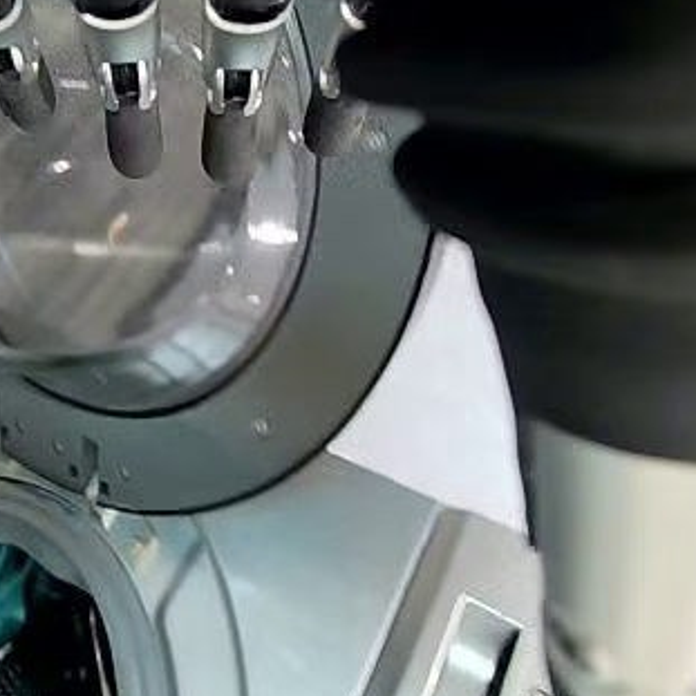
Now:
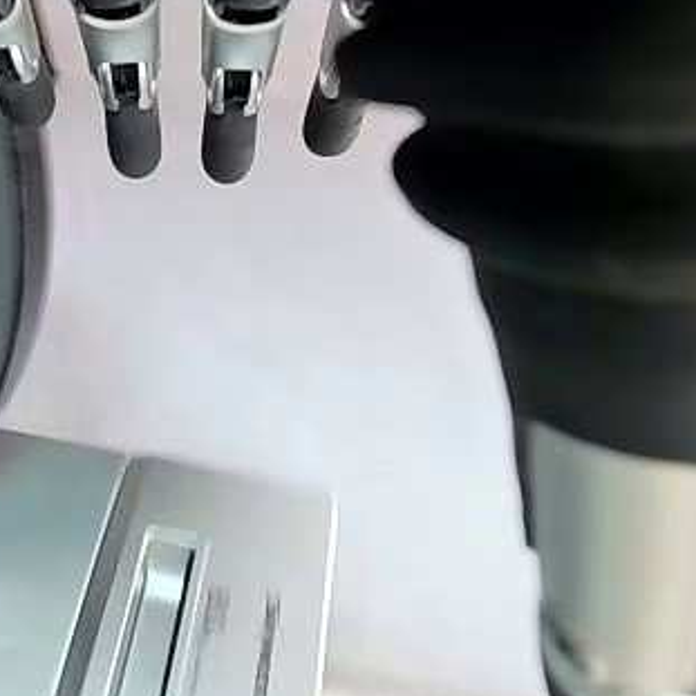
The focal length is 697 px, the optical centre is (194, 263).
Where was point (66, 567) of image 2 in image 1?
[365, 603]
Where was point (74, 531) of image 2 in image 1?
[371, 569]
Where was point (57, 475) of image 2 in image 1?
[356, 504]
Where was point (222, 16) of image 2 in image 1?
on the gripper
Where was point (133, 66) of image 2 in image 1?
on the gripper
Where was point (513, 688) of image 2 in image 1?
out of view
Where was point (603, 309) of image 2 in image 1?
on the gripper
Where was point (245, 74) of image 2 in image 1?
on the gripper
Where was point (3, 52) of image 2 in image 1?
on the gripper
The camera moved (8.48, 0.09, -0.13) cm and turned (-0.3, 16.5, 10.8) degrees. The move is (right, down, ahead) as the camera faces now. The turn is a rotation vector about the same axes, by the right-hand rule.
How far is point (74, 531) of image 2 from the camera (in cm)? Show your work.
In image 1: (371, 569)
Lens distortion: small
Corrected for the turn = (371, 569) rotated by (0.3, -16.5, -10.8) degrees = (219, 534)
Disparity in x = 219 - 74 = 145 px
Pixels from centre = 219 - 194 = 25 px
Depth = (focal length * move right - pixels from centre * move ahead) / disparity = (697 * 8.48 - 25 * (-0.13)) / 145 = (5910.56 - (-3.25)) / 145 = 5913.81 / 145 = 40.8 cm
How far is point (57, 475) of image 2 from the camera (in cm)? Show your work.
In image 1: (356, 504)
Lens distortion: small
Corrected for the turn = (356, 504) rotated by (0.3, -16.5, -10.8) degrees = (194, 477)
Disparity in x = 194 - 57 = 137 px
Pixels from centre = 194 - 194 = 0 px
Depth = (focal length * move right - pixels from centre * move ahead) / disparity = (697 * 8.48 - 0 * (-0.13)) / 137 = (5910.56 - 0) / 137 = 5910.56 / 137 = 43.1 cm
